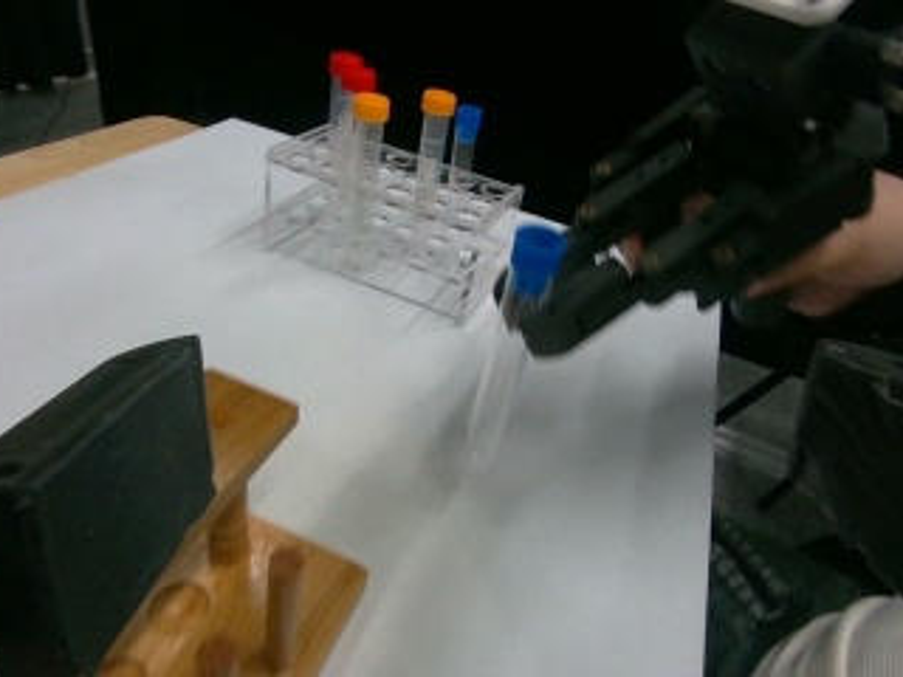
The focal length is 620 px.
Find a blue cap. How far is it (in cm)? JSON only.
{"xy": [540, 246], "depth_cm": 19.3}
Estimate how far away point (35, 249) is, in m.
0.388
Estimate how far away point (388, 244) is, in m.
0.411
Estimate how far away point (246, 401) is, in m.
0.194
